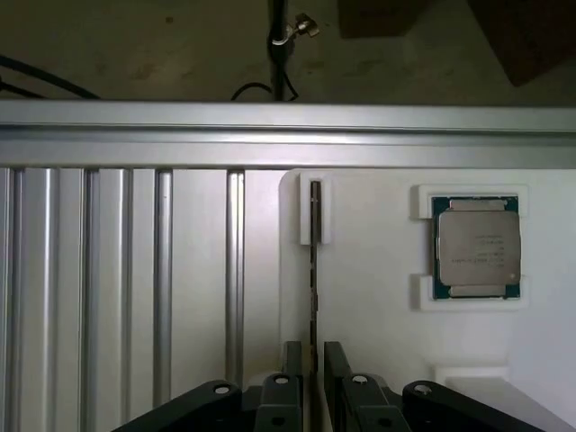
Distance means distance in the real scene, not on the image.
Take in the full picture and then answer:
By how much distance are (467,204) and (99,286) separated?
196mm

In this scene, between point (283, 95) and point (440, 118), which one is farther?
point (283, 95)

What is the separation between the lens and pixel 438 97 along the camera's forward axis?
3.437 ft

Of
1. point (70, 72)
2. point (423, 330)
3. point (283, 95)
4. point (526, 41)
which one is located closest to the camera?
point (423, 330)

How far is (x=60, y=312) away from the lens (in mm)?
187

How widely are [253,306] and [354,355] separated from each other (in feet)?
0.192

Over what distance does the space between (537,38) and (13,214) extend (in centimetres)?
120.3

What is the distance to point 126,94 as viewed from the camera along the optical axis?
3.376ft

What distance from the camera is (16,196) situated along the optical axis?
0.621 ft

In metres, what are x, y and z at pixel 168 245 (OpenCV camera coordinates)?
(-0.064, 0.014, 0.191)

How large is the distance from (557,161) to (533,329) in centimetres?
9.3

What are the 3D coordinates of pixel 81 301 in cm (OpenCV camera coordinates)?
(-11.0, 4.3, 18.8)

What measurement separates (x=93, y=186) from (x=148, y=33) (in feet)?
3.450

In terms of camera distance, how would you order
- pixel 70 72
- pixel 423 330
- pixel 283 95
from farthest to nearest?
pixel 70 72
pixel 283 95
pixel 423 330

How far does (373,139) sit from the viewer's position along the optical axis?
0.640ft

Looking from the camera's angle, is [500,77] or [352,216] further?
[500,77]

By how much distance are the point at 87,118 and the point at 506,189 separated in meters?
0.223

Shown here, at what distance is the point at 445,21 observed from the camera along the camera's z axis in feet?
3.512

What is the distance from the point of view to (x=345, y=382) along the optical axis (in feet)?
0.350

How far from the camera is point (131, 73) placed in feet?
3.391

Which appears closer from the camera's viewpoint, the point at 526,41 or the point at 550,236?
the point at 550,236

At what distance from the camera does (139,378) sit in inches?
7.39

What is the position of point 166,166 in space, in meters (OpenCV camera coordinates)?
(-0.066, -0.029, 0.191)
